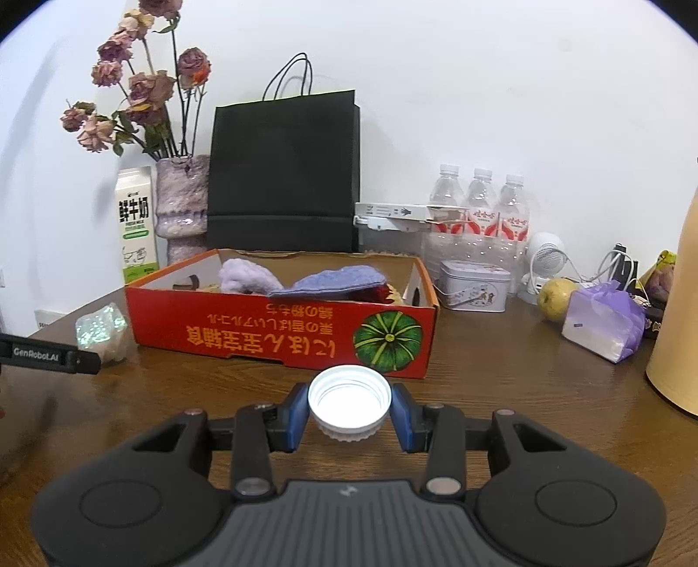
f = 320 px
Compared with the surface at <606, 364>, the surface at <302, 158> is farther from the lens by 14 centimetres.
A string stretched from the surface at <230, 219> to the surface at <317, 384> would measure 44 centimetres.
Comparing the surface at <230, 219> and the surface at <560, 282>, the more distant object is the surface at <230, 219>.
